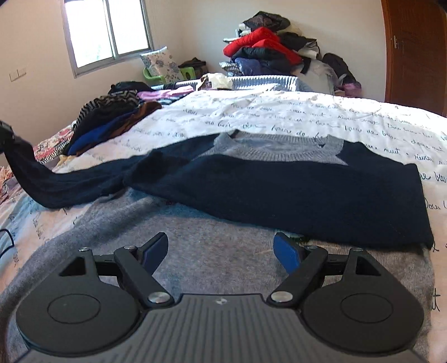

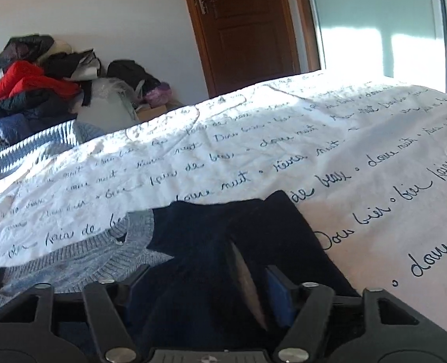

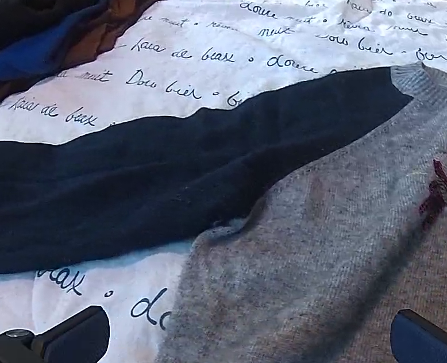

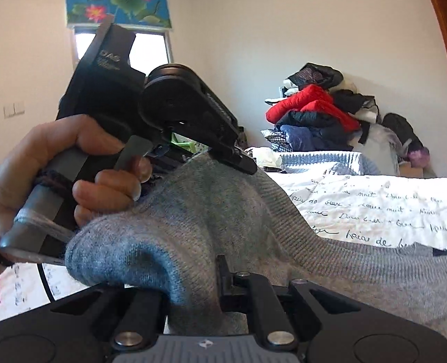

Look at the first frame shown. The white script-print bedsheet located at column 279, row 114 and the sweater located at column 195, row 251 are 0.38 metres apart.
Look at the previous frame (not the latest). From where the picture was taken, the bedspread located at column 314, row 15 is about 0.48 metres away.
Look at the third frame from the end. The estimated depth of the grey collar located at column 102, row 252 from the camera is 0.23 metres.
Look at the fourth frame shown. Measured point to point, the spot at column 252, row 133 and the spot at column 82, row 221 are 2.85 metres apart.
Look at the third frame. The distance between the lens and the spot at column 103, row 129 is 0.33 metres.
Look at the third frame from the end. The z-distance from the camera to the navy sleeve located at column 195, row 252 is 0.20 metres.
